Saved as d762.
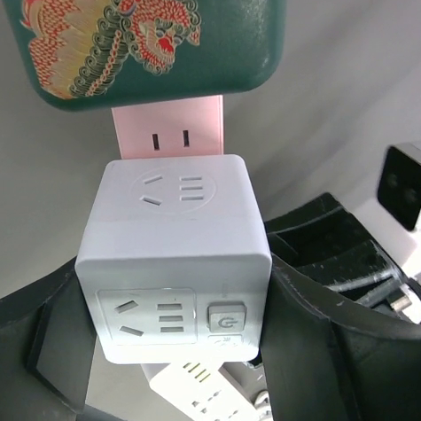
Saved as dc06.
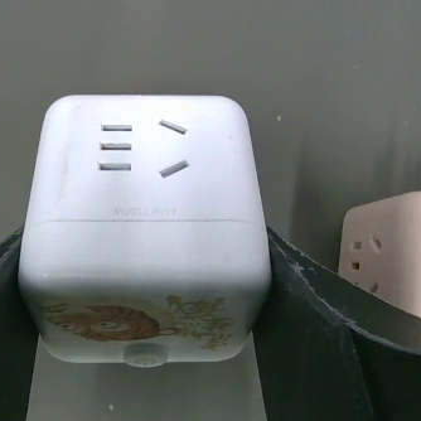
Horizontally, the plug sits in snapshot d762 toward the right.
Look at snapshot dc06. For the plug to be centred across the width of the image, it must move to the right.
